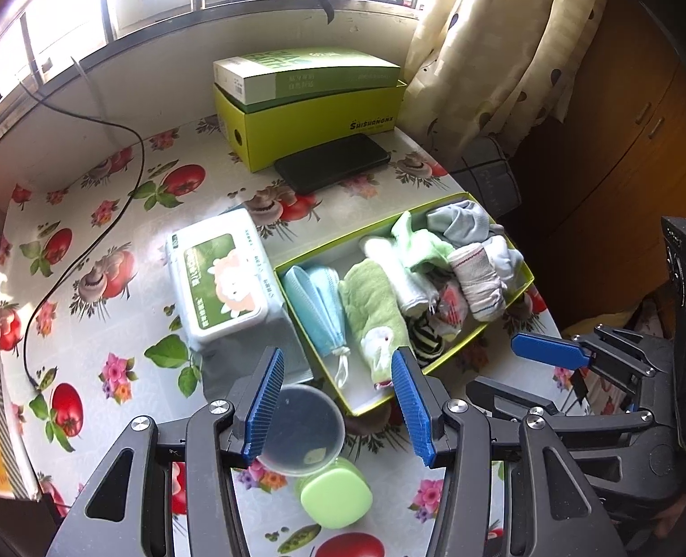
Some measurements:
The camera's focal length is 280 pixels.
<question>The spot at x=421, y=318 or the spot at x=173, y=211, which one's closer?</question>
<answer>The spot at x=421, y=318</answer>
<question>The spot at x=467, y=264 or the spot at x=270, y=405, which one's closer?</question>
<answer>The spot at x=270, y=405</answer>
<question>The spot at x=317, y=276 or the spot at x=440, y=417, which one's closer?</question>
<answer>The spot at x=440, y=417</answer>
<question>Give the depth of the spot at x=345, y=359 relative to the camera. Say it as you would aloud.</question>
<answer>Twenty-three centimetres</answer>
<question>Calculate the distance from the spot at x=421, y=318 to the spot at x=317, y=276. Say it as you would aloud.</question>
<answer>Eleven centimetres</answer>
